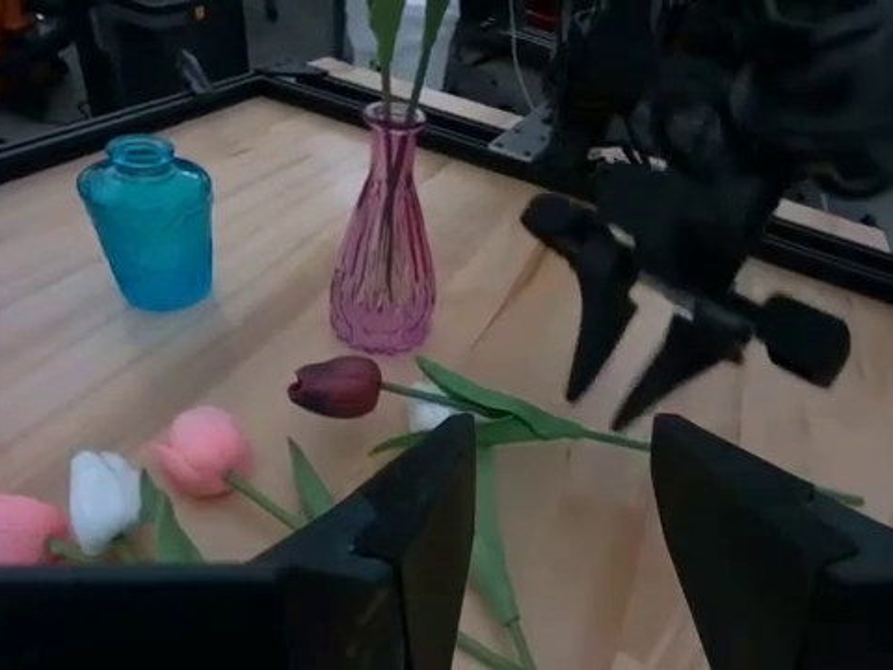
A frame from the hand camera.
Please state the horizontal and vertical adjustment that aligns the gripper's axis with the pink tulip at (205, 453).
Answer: 15.7 cm left / 9.2 cm down.
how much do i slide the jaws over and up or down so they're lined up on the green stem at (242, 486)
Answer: 14.3 cm left / 11.2 cm down.
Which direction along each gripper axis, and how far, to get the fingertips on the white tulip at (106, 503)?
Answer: 17.4 cm left / 8.8 cm down / 10.6 cm forward.
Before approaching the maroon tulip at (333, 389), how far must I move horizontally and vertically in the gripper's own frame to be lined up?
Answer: 10.3 cm left / 7.4 cm down.
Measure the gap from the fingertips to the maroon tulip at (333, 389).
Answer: 22.5 cm.
